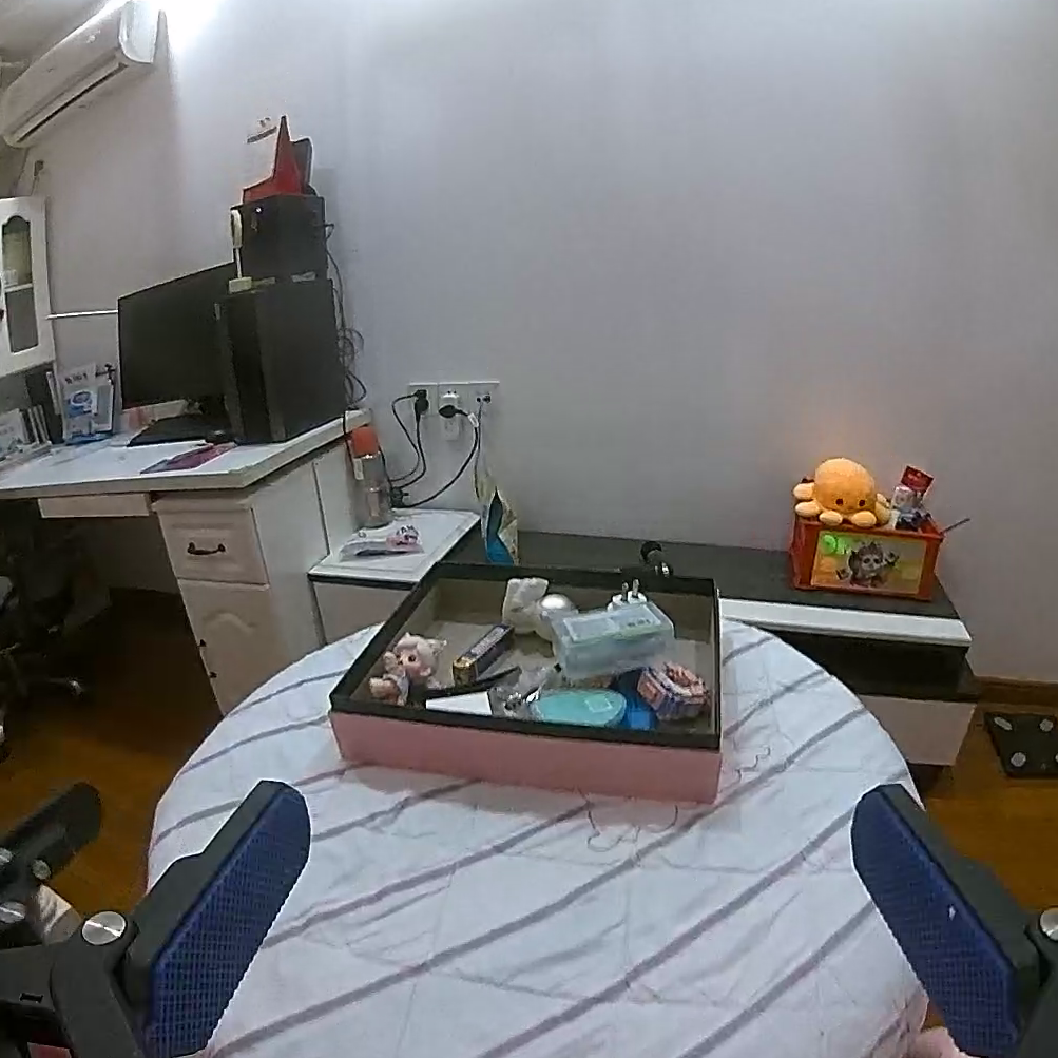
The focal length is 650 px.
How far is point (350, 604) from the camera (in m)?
1.43
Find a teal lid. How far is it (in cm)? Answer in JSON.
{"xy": [574, 704], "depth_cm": 46.8}
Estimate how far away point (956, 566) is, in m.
1.47
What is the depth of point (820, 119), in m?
1.07
